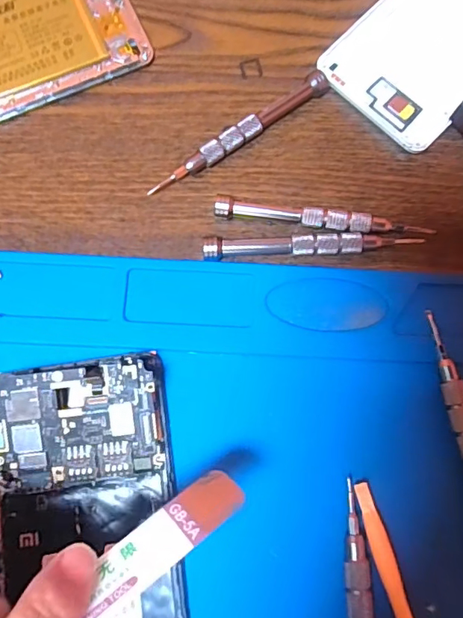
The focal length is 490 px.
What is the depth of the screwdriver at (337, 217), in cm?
23.4
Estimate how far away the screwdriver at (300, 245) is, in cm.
23.1
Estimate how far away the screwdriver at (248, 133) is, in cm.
24.3
